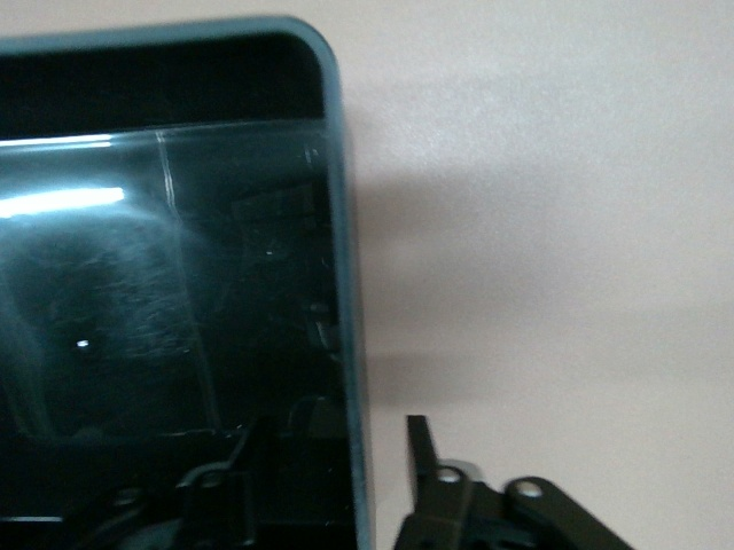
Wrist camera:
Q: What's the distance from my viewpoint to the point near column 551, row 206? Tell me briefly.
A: Approximately 8.2 inches.
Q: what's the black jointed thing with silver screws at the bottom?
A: part of the robot's gripper
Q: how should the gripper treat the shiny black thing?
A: gently, holding it by the rim to avoid scratches
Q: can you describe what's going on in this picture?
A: a dark, glossy object with a rounded corner and a blue-grey rim fills the left side, with bright lights reflecting off it. the rest is a plain pale surface with some soft shadows. part of a black gripper pokes in at the bottom.
